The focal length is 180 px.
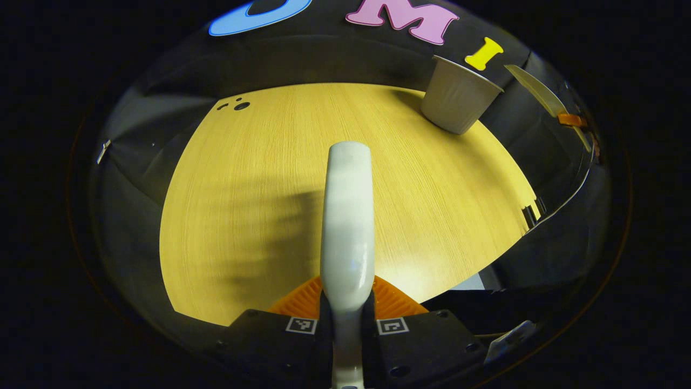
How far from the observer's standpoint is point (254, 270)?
0.199m

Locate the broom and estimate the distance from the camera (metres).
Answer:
(347, 216), 0.118 metres

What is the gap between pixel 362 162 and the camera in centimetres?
14.0

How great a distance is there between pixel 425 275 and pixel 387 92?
61.4cm

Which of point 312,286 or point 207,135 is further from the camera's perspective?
point 207,135

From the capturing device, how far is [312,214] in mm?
250

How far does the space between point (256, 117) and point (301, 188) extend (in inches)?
11.08

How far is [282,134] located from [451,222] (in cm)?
38.7

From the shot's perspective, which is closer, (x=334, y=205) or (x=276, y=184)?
(x=334, y=205)

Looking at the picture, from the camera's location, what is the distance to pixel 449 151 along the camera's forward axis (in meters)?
0.361

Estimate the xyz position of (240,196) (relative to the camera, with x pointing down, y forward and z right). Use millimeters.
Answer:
(-2, 252, -175)

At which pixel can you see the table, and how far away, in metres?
(259, 188), 0.262 metres

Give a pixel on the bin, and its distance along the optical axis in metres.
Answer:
[458, 100], 0.296 metres

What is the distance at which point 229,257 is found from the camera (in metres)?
0.201

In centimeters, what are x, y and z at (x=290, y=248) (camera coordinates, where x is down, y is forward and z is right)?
(8.0, 22.2, -7.6)

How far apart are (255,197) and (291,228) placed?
3.42 inches

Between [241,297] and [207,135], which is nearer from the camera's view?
[241,297]

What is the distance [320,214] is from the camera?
251mm

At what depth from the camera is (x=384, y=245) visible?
9.33 inches

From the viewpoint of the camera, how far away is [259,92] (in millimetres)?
431

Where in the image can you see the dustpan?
(531, 88)
